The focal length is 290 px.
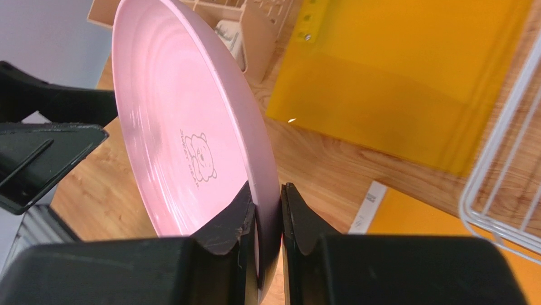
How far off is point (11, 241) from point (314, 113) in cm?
78.4

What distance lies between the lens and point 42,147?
209 mm

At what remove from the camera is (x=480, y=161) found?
0.926 ft

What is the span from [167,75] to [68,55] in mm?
549

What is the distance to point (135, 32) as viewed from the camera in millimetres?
186

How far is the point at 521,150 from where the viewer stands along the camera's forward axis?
0.275 metres

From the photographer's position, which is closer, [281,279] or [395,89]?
[395,89]

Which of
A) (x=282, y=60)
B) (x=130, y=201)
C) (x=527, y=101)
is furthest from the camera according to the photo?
(x=130, y=201)

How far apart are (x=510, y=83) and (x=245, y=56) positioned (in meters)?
0.290

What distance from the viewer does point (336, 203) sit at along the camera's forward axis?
34.9 centimetres

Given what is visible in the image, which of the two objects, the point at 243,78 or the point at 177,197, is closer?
the point at 243,78

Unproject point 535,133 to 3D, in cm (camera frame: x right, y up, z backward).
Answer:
(25.0, 1.8, -27.1)

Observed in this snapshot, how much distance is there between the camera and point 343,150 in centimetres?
35.4

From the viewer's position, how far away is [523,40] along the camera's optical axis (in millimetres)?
285

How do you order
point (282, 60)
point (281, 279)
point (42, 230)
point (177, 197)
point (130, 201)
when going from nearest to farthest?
point (177, 197) → point (281, 279) → point (282, 60) → point (130, 201) → point (42, 230)

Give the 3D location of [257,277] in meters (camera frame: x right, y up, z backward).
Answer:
(-0.005, -0.045, -0.105)

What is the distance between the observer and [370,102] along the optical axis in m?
0.340

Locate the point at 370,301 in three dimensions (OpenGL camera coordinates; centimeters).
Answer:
(1.0, -1.5, -3.0)

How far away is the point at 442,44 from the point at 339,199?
20.5 centimetres

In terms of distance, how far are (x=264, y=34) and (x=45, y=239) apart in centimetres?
62.2

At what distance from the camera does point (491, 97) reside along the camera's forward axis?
290 mm

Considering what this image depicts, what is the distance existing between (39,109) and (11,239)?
610 millimetres
